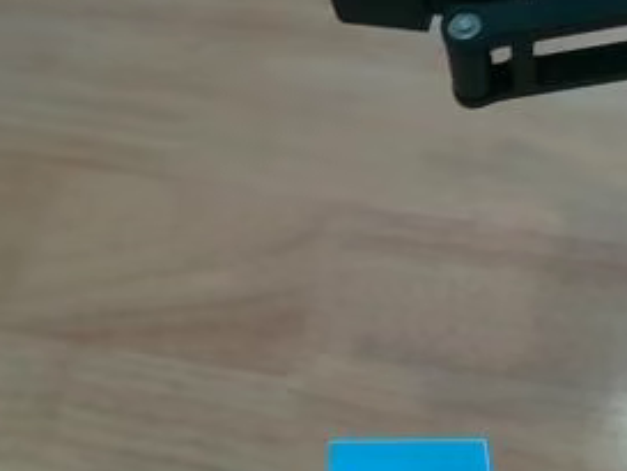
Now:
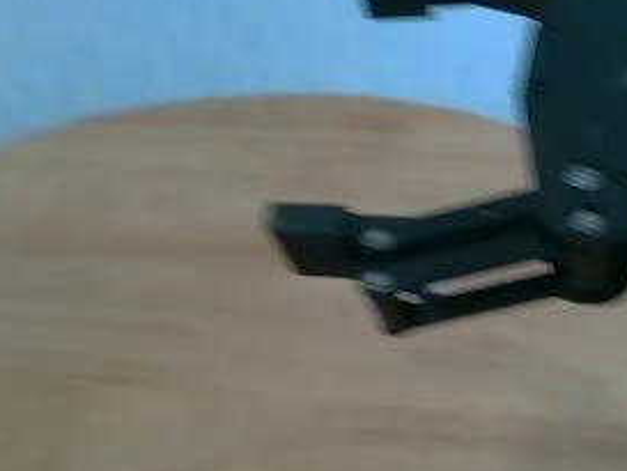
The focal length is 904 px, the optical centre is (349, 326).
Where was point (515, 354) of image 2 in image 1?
[536, 162]
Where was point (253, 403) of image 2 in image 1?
[240, 198]
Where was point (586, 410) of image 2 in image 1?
[612, 228]
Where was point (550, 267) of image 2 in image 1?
out of view
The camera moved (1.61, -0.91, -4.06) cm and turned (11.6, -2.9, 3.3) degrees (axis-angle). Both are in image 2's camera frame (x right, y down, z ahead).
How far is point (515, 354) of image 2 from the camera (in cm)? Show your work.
Same point in image 1: (536, 162)
Lens distortion: small
With the camera's turn undone = (536, 162) rotated by (-11.6, 2.9, -3.3) degrees = (576, 334)
Parallax in x = 576 - 515 = 61 px
Pixels from centre = 576 - 349 = 227 px
Depth = (focal length * move right - pixels from centre * move ahead) / parallax = (904 * 1.61 - 227 * (-4.06)) / 61 = (1455.44 - (-921.62)) / 61 = 2377.06 / 61 = 39.0 cm
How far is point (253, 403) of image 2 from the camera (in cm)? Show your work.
Same point in image 1: (240, 198)
Lens distortion: small
With the camera's turn undone = (240, 198) rotated by (-11.6, 2.9, -3.3) degrees = (285, 387)
Parallax in x = 285 - 253 = 32 px
Pixels from centre = 285 - 349 = -64 px
Depth = (focal length * move right - pixels from centre * move ahead) / parallax = (904 * 1.61 - (-64) * (-4.06)) / 32 = (1455.44 - 259.84) / 32 = 1195.6 / 32 = 37.4 cm
